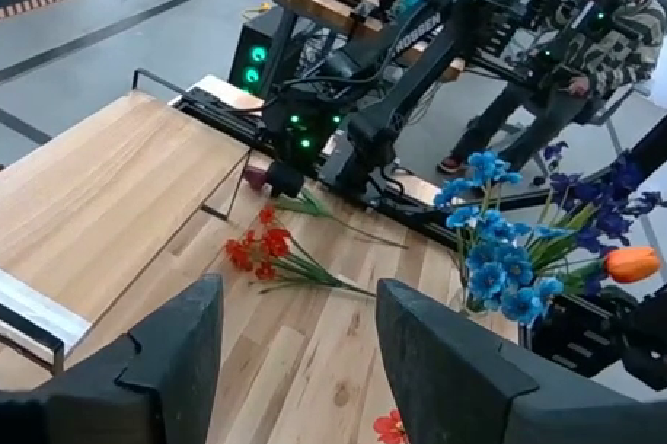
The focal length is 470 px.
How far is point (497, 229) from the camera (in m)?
0.474
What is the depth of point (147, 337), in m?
0.074
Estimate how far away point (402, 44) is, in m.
0.683
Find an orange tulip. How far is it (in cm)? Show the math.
Pixel: (631, 264)
Edge pixels: (628, 247), (635, 282)
Size in pixels = √((635 - 628)² + (282 - 247)²) = 36 px
Actual size ≈ 3.4 cm
Distance from the camera = focal length · actual size / size in pixels = 470 · 3.4 / 36 = 44.4 cm
